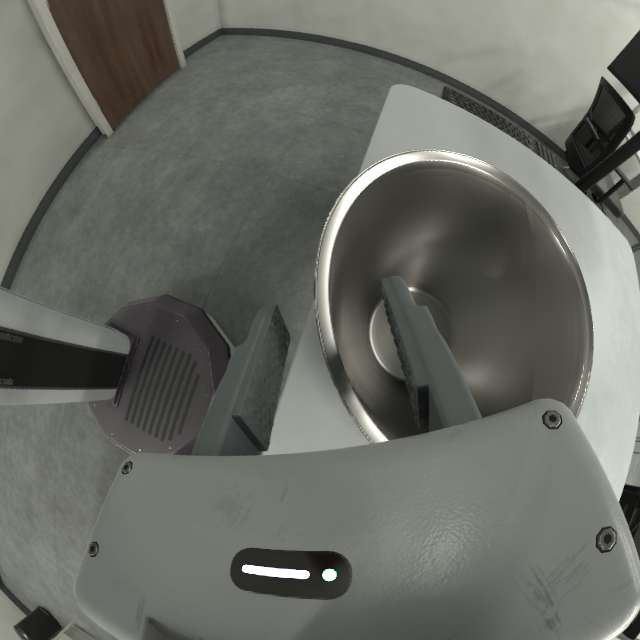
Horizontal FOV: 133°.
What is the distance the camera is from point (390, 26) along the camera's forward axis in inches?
46.48

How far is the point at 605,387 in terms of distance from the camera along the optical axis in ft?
0.855

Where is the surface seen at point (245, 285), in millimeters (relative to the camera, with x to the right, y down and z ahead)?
(-280, -130, 1007)

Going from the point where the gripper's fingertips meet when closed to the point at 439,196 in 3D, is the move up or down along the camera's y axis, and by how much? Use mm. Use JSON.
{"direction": "up", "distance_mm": 80}

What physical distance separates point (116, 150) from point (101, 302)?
3.187 feet

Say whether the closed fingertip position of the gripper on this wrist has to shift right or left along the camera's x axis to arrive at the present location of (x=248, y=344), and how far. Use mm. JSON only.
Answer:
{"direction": "left", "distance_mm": 36}

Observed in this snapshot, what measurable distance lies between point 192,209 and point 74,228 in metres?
0.727

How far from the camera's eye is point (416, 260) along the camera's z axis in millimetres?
231

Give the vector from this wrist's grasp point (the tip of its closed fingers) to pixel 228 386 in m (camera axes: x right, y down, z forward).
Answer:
(-0.038, 0.033, -0.056)

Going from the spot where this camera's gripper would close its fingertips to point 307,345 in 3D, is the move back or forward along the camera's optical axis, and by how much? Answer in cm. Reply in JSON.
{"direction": "forward", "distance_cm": 8.7}

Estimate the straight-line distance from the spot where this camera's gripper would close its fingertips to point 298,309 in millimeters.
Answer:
867

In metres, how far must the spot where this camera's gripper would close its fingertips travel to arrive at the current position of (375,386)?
0.091

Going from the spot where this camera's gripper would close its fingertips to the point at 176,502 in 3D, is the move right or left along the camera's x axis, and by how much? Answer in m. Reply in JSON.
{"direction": "left", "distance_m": 0.036}

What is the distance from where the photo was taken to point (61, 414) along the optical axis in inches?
31.73

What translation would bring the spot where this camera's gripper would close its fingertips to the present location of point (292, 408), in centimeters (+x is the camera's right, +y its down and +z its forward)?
(-3.0, 8.4, 7.5)

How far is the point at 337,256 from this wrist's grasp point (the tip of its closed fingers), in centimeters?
2.5

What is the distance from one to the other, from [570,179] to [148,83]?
3.409m

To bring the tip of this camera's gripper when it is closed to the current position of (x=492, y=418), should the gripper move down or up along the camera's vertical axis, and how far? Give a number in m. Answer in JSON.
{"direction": "down", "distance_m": 0.028}

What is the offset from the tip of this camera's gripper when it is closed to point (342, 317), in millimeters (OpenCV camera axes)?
(9, 8, 51)

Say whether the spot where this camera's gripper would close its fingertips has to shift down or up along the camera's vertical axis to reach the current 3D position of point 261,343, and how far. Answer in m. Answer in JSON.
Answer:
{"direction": "down", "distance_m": 0.020}
